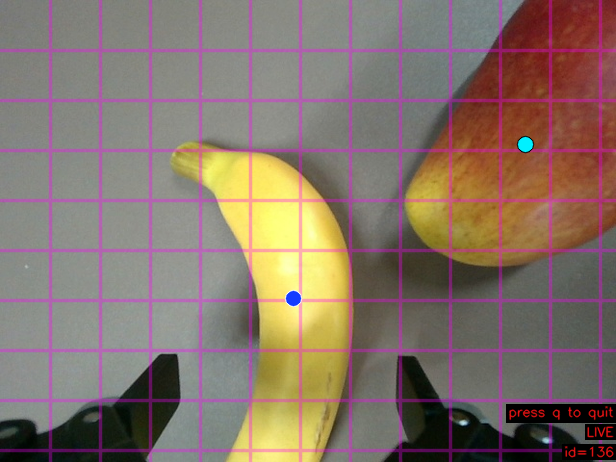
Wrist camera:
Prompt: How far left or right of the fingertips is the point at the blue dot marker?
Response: right 0.4 centimetres

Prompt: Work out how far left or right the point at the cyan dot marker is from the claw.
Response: right 6.9 centimetres

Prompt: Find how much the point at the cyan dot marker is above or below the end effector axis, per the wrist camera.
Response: up 9.2 centimetres

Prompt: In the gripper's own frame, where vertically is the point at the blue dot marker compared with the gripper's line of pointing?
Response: up 4.2 centimetres

